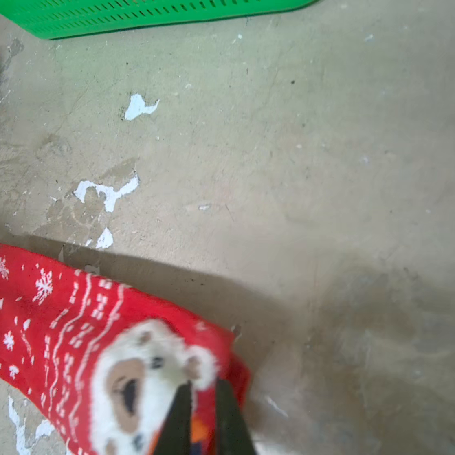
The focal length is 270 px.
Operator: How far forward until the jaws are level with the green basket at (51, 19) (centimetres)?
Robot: 22.9 cm
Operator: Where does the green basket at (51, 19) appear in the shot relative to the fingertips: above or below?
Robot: above
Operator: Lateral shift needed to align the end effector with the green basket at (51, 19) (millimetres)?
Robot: 131 mm to the left
